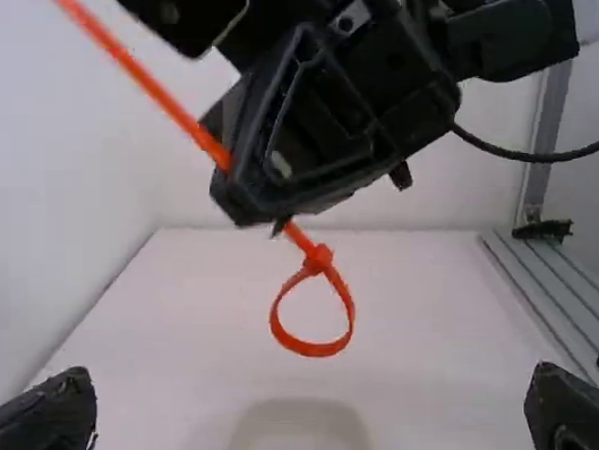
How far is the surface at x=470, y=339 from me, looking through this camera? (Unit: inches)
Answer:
23.6 inches
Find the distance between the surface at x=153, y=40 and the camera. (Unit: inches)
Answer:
32.6 inches
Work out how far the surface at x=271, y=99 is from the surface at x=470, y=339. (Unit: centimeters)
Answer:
55.1 centimeters
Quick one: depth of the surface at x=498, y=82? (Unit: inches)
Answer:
9.6 inches
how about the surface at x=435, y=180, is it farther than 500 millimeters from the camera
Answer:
yes
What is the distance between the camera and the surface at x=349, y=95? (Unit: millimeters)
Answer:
173 millimeters
